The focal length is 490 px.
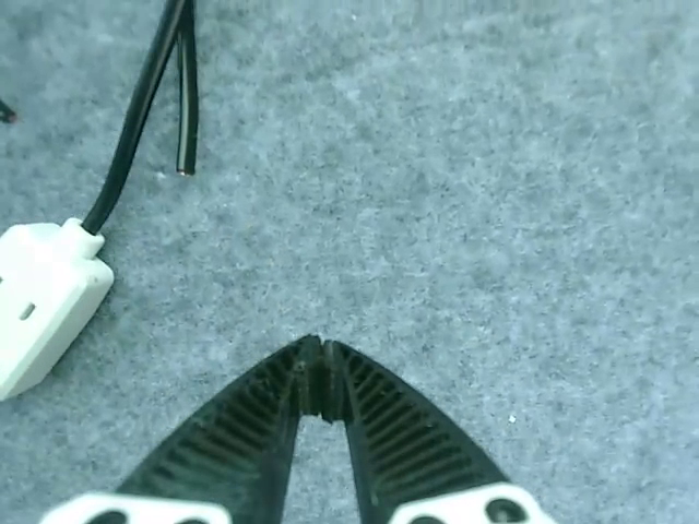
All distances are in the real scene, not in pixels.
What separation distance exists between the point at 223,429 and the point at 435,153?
0.11 meters

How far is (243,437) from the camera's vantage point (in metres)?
0.09

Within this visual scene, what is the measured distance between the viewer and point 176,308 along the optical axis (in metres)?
0.16

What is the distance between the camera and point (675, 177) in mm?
161

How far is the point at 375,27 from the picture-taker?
156 mm

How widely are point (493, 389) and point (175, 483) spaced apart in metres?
0.12

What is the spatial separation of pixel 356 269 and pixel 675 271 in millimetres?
106

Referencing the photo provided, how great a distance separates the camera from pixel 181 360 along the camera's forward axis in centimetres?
16.6

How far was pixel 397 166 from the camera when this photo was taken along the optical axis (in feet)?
0.53

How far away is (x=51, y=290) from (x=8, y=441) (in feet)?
0.22

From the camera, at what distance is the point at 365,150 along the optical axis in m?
0.16

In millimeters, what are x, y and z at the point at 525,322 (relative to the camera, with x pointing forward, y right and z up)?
(166, 56, -20)

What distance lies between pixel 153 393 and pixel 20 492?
6.1 centimetres

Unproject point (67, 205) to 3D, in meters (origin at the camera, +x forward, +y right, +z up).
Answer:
(0.160, -0.095, 0.018)

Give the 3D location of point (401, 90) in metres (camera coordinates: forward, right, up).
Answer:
(0.158, 0.013, 0.055)

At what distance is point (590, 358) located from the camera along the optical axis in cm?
16.7

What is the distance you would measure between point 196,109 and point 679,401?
0.616ft

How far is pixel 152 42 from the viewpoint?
155 millimetres
